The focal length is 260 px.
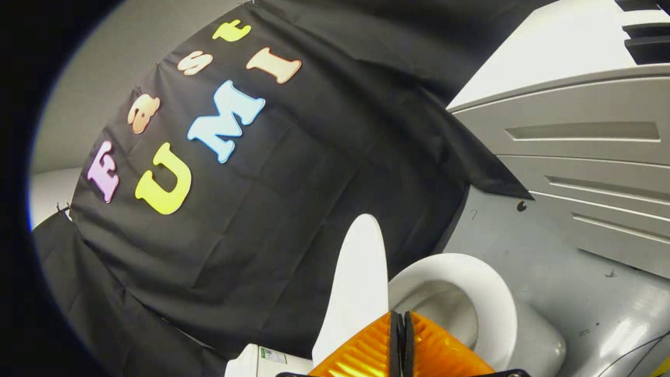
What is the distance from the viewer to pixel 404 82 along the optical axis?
3.384 feet

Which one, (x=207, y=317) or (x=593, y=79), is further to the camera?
(x=207, y=317)

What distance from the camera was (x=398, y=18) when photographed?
0.75m

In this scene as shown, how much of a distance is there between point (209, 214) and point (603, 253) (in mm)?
1377

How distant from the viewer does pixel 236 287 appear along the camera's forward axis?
1012 millimetres

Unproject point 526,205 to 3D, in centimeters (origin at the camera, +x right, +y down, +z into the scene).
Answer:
(67.3, 6.1, 71.9)

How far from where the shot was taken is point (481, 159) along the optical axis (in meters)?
0.96

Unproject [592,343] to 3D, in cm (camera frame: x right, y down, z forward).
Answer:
(53.0, 39.8, 23.0)

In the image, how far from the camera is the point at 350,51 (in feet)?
3.34

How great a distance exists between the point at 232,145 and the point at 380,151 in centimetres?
69.3

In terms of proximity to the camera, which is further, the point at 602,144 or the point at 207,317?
the point at 207,317

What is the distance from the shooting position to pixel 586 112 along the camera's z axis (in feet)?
0.47

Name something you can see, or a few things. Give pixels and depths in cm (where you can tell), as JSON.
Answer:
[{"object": "lid", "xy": [358, 282]}, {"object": "grey panelled cabinet", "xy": [617, 173], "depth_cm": 15.4}, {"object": "toilet", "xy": [523, 341]}, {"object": "grey floor", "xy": [601, 306], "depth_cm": 27.1}, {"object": "black cloth wall", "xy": [274, 228], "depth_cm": 108.2}, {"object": "seat ring", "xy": [480, 298]}]

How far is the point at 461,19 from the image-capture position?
1.969 feet

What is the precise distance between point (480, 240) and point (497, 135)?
694 mm

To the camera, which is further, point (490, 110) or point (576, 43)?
point (490, 110)

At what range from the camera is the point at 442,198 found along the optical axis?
1.16 meters

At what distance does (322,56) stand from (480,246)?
4.008ft
